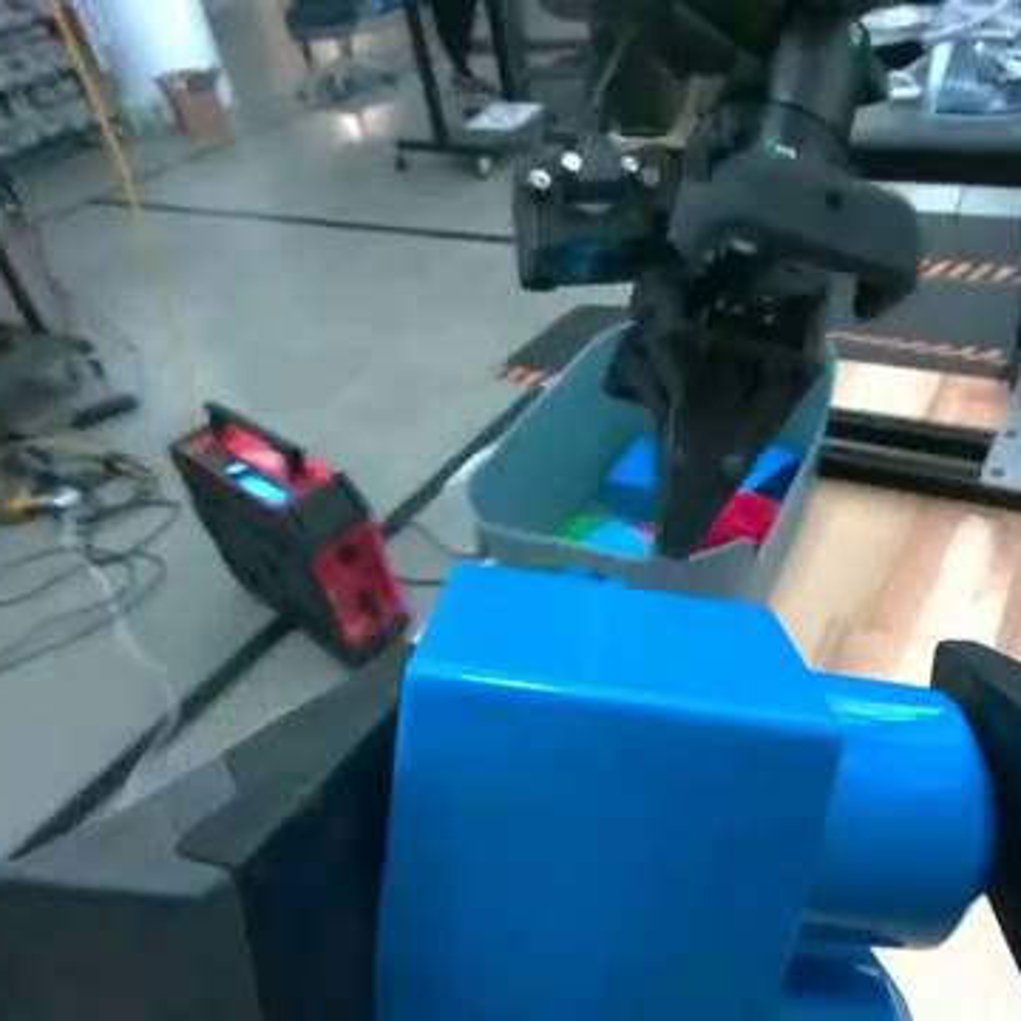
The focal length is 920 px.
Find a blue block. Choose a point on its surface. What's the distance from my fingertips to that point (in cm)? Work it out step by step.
Where the fingertips would meet: pixel (692, 679), depth: about 11.0 cm
Blue block: pixel (619, 741), depth: about 7.8 cm
Ahead = object depth - fingertip depth = 7.8 - 11.0 = -3.2 cm
Right of the fingertips: about -0.9 cm
Down from the fingertips: about 0.0 cm
Total distance = sqrt(ahead^2 + right^2 + down^2) = sqrt((-3.2)^2 + (-0.9)^2 + 0.0^2) = 3.3 cm
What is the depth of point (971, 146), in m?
0.910
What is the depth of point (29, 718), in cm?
185.0
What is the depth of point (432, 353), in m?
2.968
